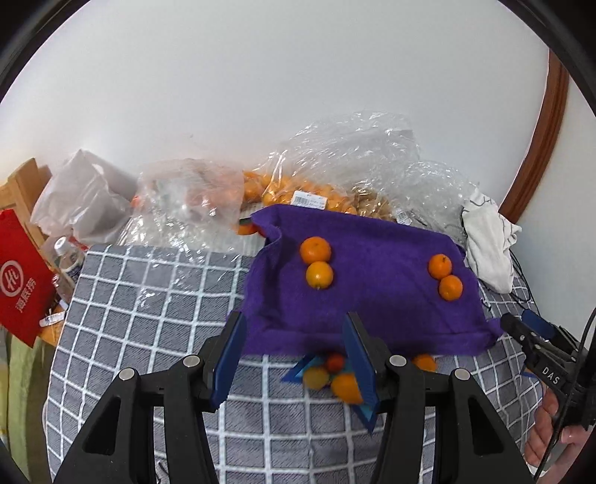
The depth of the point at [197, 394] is 0.062 metres.
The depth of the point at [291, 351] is 0.218 metres.
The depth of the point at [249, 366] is 0.214 metres.
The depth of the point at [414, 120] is 0.360 metres.
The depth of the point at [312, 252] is 0.294 metres.
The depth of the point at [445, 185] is 0.380 metres.
